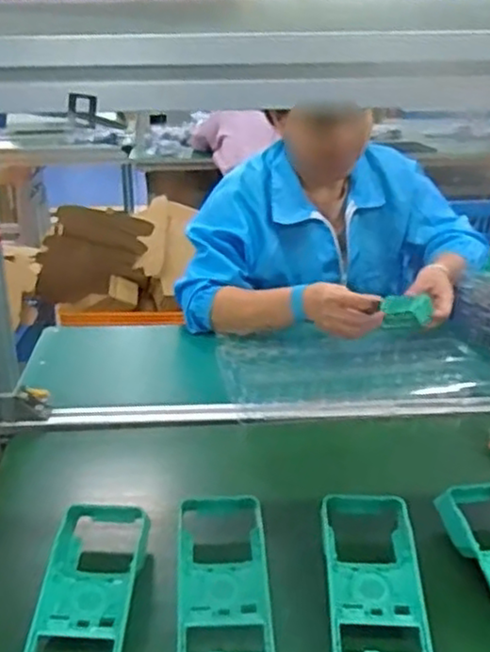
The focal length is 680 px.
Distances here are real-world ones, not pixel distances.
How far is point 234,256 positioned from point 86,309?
3.295 ft

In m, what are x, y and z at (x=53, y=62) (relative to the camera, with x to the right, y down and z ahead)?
(-0.108, -0.149, 0.378)

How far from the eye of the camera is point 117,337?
1268 millimetres

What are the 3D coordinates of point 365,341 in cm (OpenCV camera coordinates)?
(19.1, 2.5, 110.5)

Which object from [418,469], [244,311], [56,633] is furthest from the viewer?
[244,311]

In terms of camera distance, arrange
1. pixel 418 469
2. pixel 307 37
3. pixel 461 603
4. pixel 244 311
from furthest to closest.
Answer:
pixel 244 311 → pixel 418 469 → pixel 461 603 → pixel 307 37

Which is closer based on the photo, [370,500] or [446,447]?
[370,500]

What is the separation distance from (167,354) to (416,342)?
0.458m

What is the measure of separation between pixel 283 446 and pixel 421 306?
0.331 metres

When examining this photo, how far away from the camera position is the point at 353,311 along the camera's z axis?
1025 millimetres

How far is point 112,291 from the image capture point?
2.017 meters

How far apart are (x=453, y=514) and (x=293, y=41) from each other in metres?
0.491

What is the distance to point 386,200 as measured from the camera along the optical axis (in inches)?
50.32

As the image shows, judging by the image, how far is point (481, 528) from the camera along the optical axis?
0.724 m

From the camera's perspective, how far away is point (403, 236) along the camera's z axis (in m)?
1.292

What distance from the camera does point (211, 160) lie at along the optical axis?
2867mm

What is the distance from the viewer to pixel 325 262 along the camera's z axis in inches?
48.01

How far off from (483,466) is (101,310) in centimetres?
137.4

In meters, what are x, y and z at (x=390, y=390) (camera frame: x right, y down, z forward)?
(0.201, 0.090, 0.962)

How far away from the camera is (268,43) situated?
0.394 meters

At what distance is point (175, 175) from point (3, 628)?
2404mm
